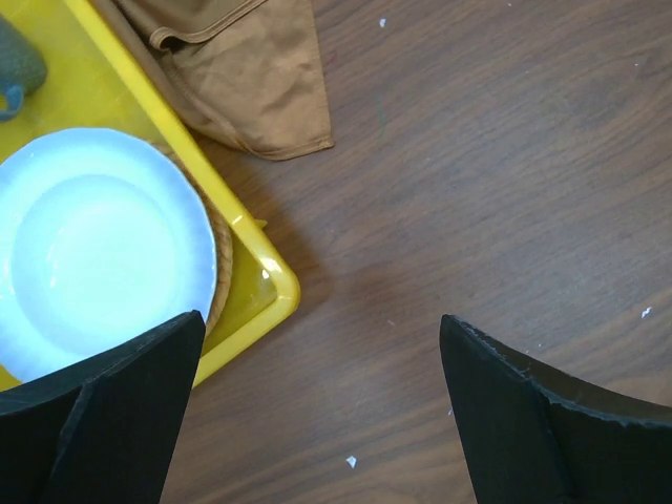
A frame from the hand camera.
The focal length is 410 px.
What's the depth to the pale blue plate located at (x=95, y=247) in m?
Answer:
0.290
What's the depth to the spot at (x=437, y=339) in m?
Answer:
0.293
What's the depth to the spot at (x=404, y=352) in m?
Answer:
0.296
